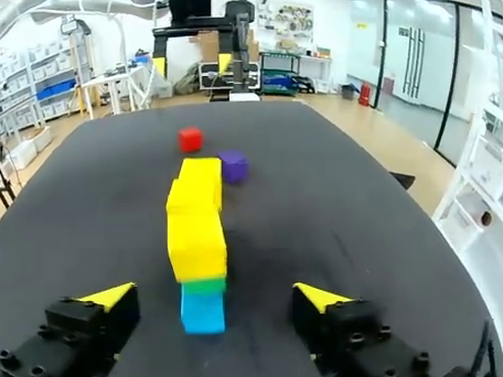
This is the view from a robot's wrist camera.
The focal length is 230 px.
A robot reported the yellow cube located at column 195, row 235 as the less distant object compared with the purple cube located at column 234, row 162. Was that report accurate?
yes
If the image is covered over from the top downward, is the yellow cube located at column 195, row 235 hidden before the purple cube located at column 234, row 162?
no
